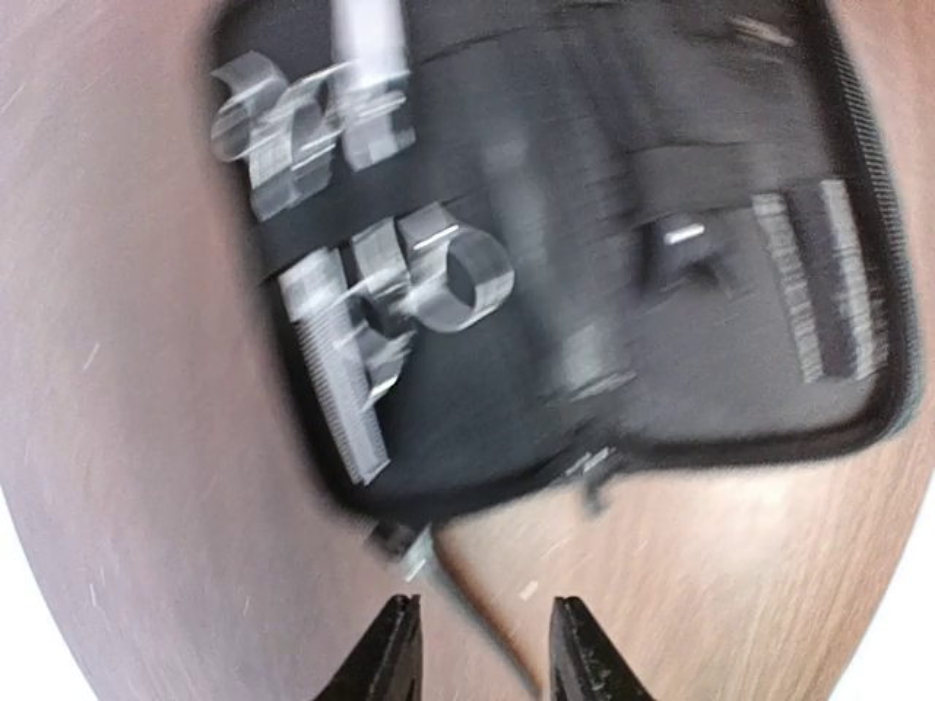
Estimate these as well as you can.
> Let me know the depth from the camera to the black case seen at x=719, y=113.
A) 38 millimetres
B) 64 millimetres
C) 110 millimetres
C
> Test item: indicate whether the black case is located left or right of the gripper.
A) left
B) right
B
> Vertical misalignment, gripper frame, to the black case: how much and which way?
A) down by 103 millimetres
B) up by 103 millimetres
B
